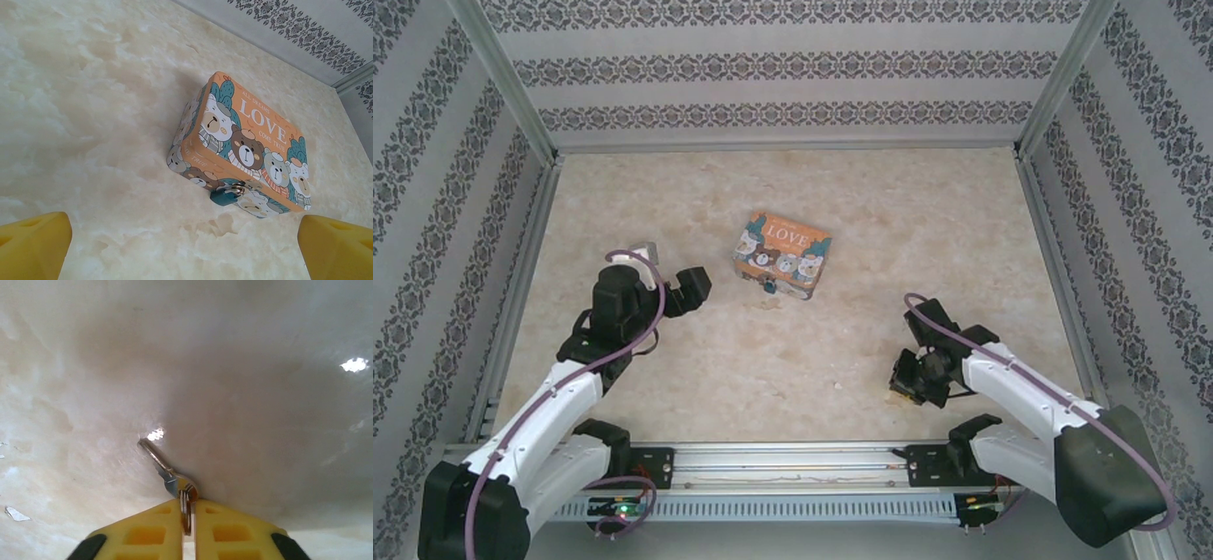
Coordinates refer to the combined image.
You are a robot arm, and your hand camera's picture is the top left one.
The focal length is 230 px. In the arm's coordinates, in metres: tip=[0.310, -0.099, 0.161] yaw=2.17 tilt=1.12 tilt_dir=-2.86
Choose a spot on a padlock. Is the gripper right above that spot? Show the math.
Padlock: at (225, 195)
Spot straight below the gripper: (93, 257)
Offset right in the picture ≈ 0.135 m
Offset up in the picture ≈ 0.074 m
Picture right, in the arm's axes = (cos(yaw), sin(yaw)) = (cos(2.17), sin(2.17)) = (-0.564, 0.826)
Picture up, in the arm's axes = (-sin(yaw), cos(yaw)) = (-0.826, -0.564)
Move = offset right × picture right + offset up × picture up = 0.135 × (-0.564, 0.826) + 0.074 × (-0.826, -0.564) = (-0.137, 0.070) m
Target = tip + move = (0.310, -0.099) + (-0.137, 0.070) = (0.173, -0.029) m
Length of the move = √((-0.137)² + 0.070²) = 0.154 m
Lined up (within 0.02 m)? 0.154 ≥ 0.02, so no
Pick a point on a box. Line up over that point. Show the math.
Box: at (251, 145)
Spot straight below the gripper: (93, 257)
Offset right in the picture ≈ 0.135 m
Offset up in the picture ≈ 0.117 m
Picture right, in the arm's axes = (cos(yaw), sin(yaw)) = (cos(2.17), sin(2.17)) = (-0.564, 0.826)
Picture up, in the arm's axes = (-sin(yaw), cos(yaw)) = (-0.826, -0.564)
Move = offset right × picture right + offset up × picture up = 0.135 × (-0.564, 0.826) + 0.117 × (-0.826, -0.564) = (-0.173, 0.046) m
Target = tip + move = (0.310, -0.099) + (-0.173, 0.046) = (0.137, -0.053) m
Length of the move = √((-0.173)² + 0.046²) = 0.179 m
Lined up before the move (within 0.02 m)? 0.179 ≥ 0.02, so no
